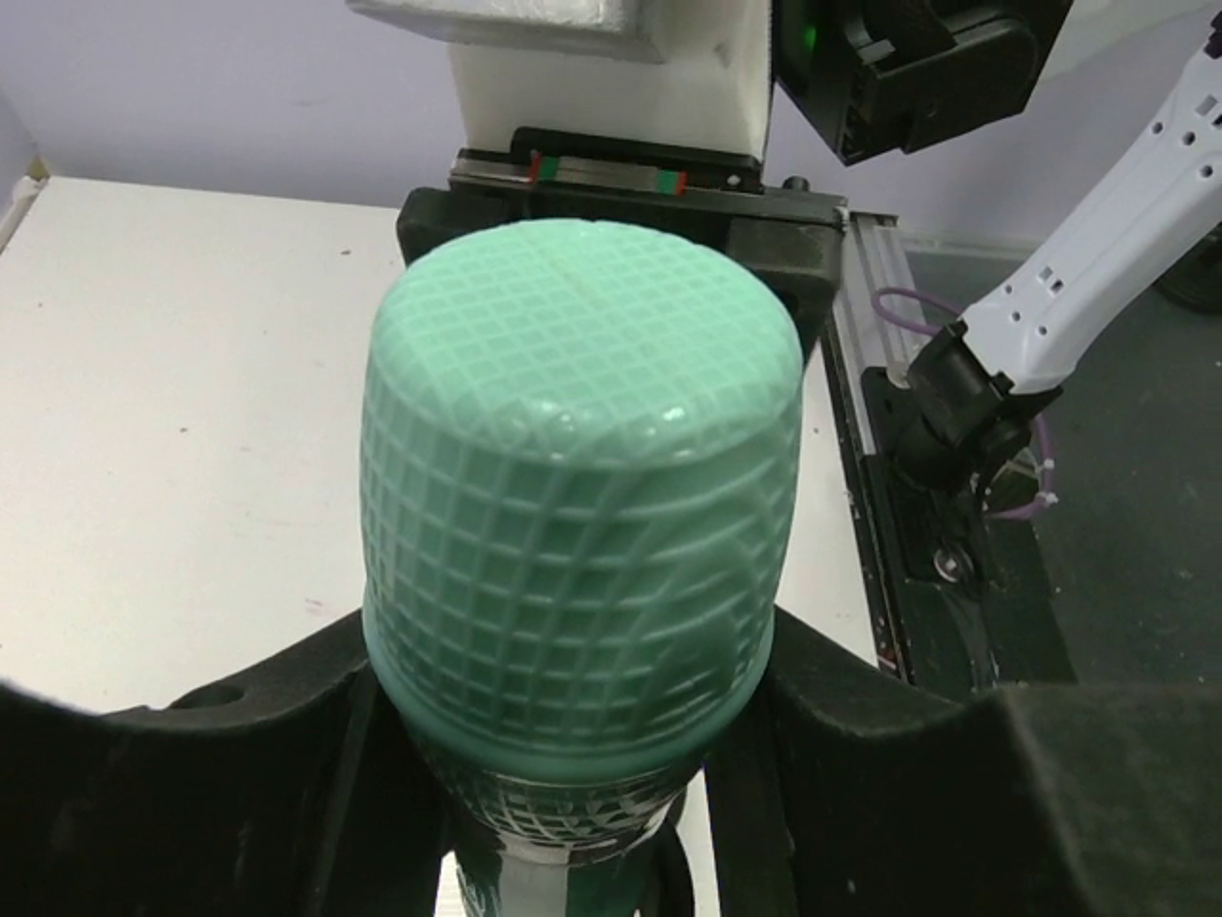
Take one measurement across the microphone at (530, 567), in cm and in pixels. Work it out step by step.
Physical size ~ 4.4 cm
Edge pixels: (365, 557), (775, 582)
Size in pixels = sqrt((775 - 365)**2 + (582 - 557)**2) = 411 px
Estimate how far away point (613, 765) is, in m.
0.080
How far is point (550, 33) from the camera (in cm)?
11.7
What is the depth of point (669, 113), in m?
0.141
